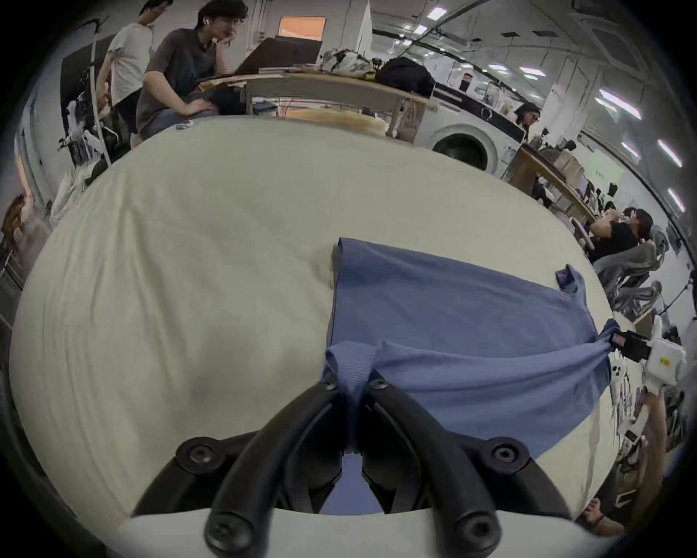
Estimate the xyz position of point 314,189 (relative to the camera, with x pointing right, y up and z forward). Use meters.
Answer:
(-0.052, 0.137, 0.293)

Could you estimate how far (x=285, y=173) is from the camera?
12.22 inches

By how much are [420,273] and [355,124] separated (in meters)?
1.270

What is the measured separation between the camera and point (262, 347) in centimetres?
15.5

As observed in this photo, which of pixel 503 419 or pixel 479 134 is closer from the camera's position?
pixel 503 419

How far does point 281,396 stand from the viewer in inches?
5.38

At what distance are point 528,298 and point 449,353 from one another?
189 mm

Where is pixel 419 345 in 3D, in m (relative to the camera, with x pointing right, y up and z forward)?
(0.061, -0.057, 0.166)

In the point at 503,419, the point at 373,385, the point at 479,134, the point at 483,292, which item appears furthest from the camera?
the point at 479,134

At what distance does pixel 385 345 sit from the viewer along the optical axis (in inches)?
6.09

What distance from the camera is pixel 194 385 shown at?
0.122 meters

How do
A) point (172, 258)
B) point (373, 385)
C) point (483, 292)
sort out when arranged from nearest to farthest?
point (373, 385) < point (172, 258) < point (483, 292)

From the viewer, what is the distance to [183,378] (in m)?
0.122

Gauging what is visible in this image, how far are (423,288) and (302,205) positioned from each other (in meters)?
0.187

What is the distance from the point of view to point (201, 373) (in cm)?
12.9

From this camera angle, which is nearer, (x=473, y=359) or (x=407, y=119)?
(x=473, y=359)

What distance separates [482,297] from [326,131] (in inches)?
22.77

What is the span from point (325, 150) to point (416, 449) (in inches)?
19.35

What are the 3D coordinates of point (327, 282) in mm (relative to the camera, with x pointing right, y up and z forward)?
(-20, -4, 202)

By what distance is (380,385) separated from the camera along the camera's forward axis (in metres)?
0.086

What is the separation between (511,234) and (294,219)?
44.8 cm

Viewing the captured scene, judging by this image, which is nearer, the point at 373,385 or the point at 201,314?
the point at 373,385

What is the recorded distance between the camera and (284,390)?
0.140 meters
